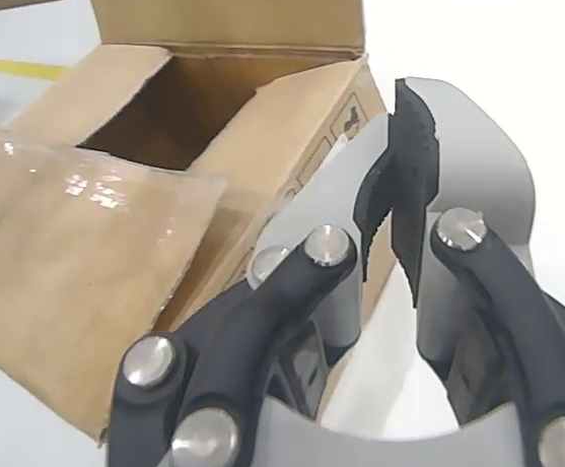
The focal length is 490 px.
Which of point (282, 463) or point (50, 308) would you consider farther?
point (50, 308)

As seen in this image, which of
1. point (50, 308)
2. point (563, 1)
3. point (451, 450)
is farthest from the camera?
point (563, 1)

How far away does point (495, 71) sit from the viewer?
1.480 feet

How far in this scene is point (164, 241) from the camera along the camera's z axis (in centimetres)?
26.0

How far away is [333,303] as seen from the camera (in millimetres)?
87

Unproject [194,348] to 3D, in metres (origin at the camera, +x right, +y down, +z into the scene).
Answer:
(-0.013, 0.017, 0.084)

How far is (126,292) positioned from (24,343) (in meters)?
0.054

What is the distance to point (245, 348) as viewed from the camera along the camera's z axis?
77 millimetres

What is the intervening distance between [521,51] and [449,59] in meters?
0.079

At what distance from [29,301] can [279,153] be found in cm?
14.2

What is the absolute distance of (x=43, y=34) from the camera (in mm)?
2907

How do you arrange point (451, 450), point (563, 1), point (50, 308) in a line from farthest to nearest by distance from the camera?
point (563, 1)
point (50, 308)
point (451, 450)

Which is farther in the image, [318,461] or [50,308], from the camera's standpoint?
[50,308]

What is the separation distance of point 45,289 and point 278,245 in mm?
224

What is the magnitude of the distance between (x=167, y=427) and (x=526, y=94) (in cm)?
44.2

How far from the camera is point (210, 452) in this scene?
6.5 centimetres

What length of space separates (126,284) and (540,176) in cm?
30.5

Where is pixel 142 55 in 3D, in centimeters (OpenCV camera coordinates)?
(-12.1, -14.8, 42.5)

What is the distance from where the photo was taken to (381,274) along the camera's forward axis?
374 mm

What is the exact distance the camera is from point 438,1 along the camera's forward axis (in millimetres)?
557

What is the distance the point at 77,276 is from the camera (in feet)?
0.912

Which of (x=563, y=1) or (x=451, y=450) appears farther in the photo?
(x=563, y=1)

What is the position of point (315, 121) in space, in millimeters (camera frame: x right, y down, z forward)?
(16, -65, 291)
